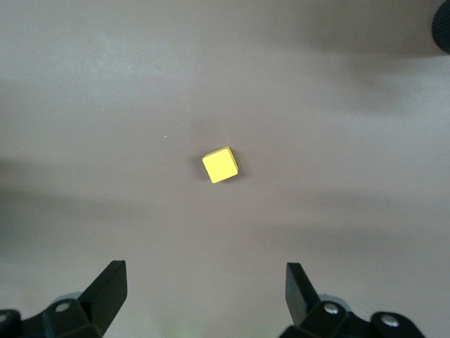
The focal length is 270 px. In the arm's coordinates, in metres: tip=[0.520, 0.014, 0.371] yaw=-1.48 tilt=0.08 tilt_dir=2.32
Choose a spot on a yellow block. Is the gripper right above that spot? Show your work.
Yellow block: pixel (221, 165)
Going straight down, the gripper lands at: (229, 173)
Offset right in the picture: about -0.016 m
Offset up in the picture: about 0.015 m
Picture right, in the arm's axes = (cos(yaw), sin(yaw)) = (cos(-1.48), sin(-1.48)) = (0.091, -0.996)
Picture up, in the arm's axes = (-sin(yaw), cos(yaw)) = (0.996, 0.091)
Move = offset right * picture right + offset up * picture up = -0.016 * (0.091, -0.996) + 0.015 * (0.996, 0.091) = (0.013, 0.017) m
Target = tip + move = (0.520, 0.014) + (0.013, 0.017) = (0.533, 0.031) m
Length of the move = sqrt(0.013^2 + 0.017^2) = 0.021 m
Lined up (within 0.02 m)? 0.021 >= 0.02, so no
